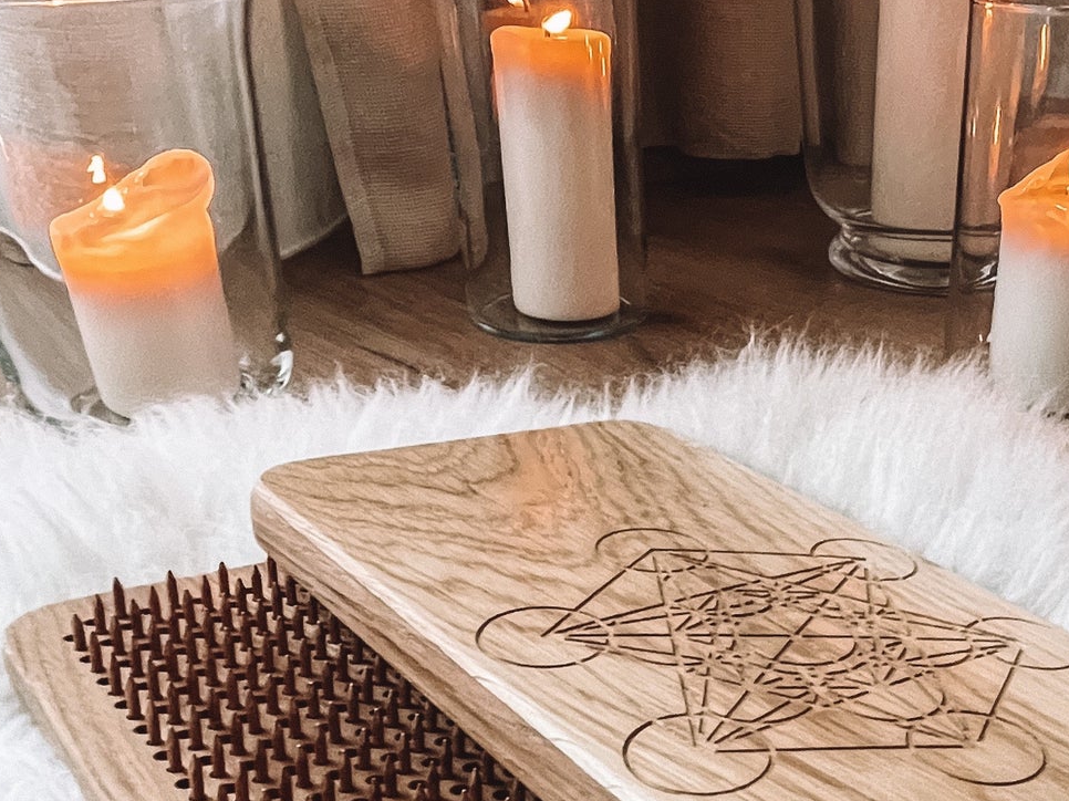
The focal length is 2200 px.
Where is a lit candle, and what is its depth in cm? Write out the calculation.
Pixel: (557, 169)
Endpoints: (547, 17), (569, 320)
Size in the image = √((569 - 547)² + (320 - 17)²) = 304 px
Real size ≈ 14.0 cm
Depth = focal length · real size / size in the image = 2200 · 14.0 / 304 = 101.3 cm
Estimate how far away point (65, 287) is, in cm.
91.2
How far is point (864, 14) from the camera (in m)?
1.11
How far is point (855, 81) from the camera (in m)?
1.13
